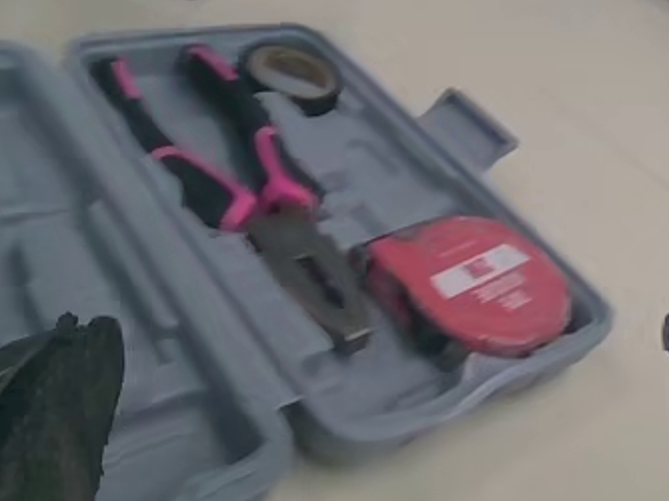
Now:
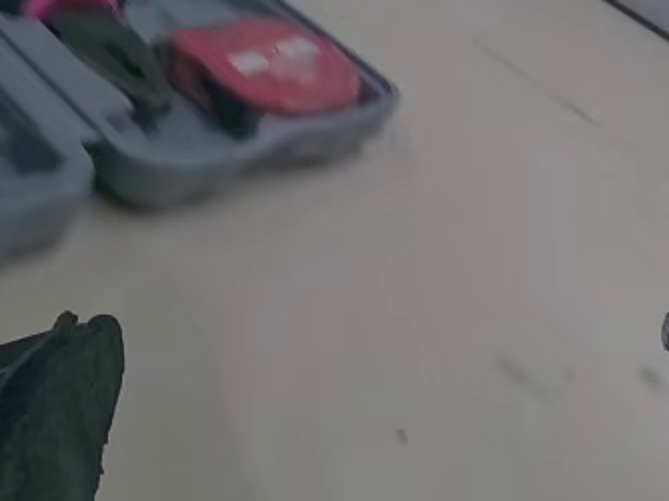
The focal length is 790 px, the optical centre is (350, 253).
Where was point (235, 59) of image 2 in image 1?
[438, 277]
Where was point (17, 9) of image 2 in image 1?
[219, 222]
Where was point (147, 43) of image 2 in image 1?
[344, 251]
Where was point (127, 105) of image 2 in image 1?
[325, 345]
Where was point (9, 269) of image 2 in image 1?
out of view
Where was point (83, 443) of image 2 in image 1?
on the gripper
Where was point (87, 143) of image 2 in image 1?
[284, 406]
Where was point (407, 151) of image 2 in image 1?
[614, 367]
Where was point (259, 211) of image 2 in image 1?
[457, 465]
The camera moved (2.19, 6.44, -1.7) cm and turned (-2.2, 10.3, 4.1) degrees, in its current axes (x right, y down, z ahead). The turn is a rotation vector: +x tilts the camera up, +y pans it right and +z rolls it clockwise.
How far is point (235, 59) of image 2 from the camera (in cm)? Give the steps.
Same point in image 1: (438, 277)
Lens distortion: small
With the camera's turn undone = (438, 277) rotated by (2.2, -10.3, -4.1) degrees = (296, 245)
Disparity in y = 245 - 59 = 186 px
Pixels from centre = 245 - 253 = -8 px
Depth = (focal length × move down - pixels from centre × move ahead) / disparity = (790 × 6.44 - (-8) × (-1.7)) / 186 = (5087.6 - 13.6) / 186 = 5074 / 186 = 27.3 cm
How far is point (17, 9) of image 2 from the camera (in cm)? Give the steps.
Same point in image 1: (219, 222)
Lens distortion: small
With the camera's turn undone = (219, 222) rotated by (2.2, -10.3, -4.1) degrees = (63, 204)
Disparity in y = 204 - 9 = 195 px
Pixels from centre = 204 - 253 = -49 px
Depth = (focal length × move down - pixels from centre × move ahead) / disparity = (790 × 6.44 - (-49) × (-1.7)) / 195 = (5087.6 - 83.3) / 195 = 5004.3 / 195 = 25.7 cm
